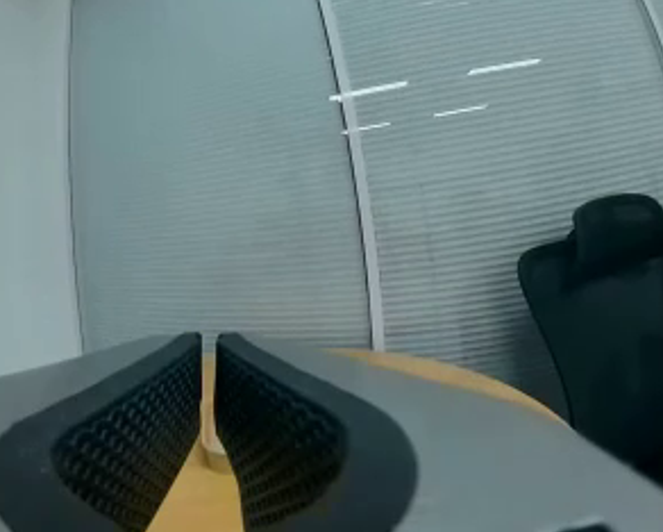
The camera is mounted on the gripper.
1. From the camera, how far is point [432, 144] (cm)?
Approximately 86.7 centimetres.
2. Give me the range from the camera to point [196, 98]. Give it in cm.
About 88.1 centimetres from the camera.
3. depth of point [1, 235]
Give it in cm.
Its depth is about 83.3 centimetres.
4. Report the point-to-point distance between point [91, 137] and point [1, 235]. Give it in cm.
About 48.7 centimetres apart.
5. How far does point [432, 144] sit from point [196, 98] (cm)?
Looks like 68.7 centimetres.
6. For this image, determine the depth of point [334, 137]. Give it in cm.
Looks like 88.1 centimetres.
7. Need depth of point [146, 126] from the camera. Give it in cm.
90.8 centimetres or so.
